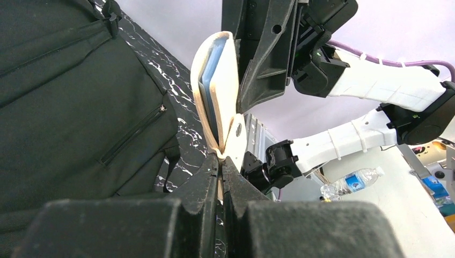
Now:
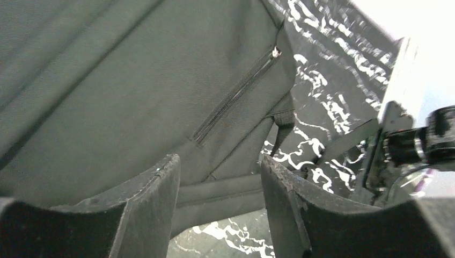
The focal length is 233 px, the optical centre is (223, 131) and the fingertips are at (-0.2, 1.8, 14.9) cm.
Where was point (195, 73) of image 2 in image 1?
[104, 113]
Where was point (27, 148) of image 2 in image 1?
out of view
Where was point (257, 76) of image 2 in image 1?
[151, 121]
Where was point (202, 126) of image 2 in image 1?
[109, 152]
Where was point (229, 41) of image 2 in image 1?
[129, 97]
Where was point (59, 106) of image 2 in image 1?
out of view
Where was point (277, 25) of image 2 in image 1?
[162, 92]
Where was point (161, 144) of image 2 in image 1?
[73, 164]
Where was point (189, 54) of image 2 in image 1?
[99, 100]
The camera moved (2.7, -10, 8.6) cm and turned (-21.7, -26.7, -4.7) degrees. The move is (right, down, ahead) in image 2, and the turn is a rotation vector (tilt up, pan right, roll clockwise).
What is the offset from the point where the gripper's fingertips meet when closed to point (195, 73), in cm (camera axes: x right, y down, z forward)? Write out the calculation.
Same point in image 1: (104, 113)
Lens distortion: small
Corrected for the turn = (104, 113) rotated by (21.7, 26.7, 4.7) degrees = (222, 18)
Parallax in y = 18 − 73 = -55 px
Pixels from centre = 18 − 131 = -113 px
Depth = (focal length × move down − pixels from centre × move ahead) ÷ parallax = (233 × (-10) − (-113) × 8.6) ÷ (-55) = (-2330 − (-971.8)) ÷ (-55) = -1358.2 ÷ (-55) = 24.7 cm
Right of the camera = (x − centre x) × depth ÷ focal length = (195 − 223) × 24.7 ÷ 233 = -3.0 cm
Down from the camera = (y − centre y) × depth ÷ focal length = (73 − 131) × 24.7 ÷ 233 = -6.1 cm
From the fingertips = (right, down, depth) − fingertips = (-3.0, -6.1, 24.7) − (-0.2, 1.8, 14.9) = (-2.8, -7.9, 9.8) cm
Is that point where the fingertips would close? no
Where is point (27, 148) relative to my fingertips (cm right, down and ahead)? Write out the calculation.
Same point in image 1: out of view, so can't triangulate
Depth by eye ≈ 19.0 cm
Right of the camera ≈ -16.2 cm
Down from the camera ≈ 1.4 cm
From the fingertips = (right, down, depth) − fingertips = (-16.2, 1.4, 19.0) − (-0.2, 1.8, 14.9) = (-16.0, -0.4, 4.1) cm
Is that point where the fingertips would close? no
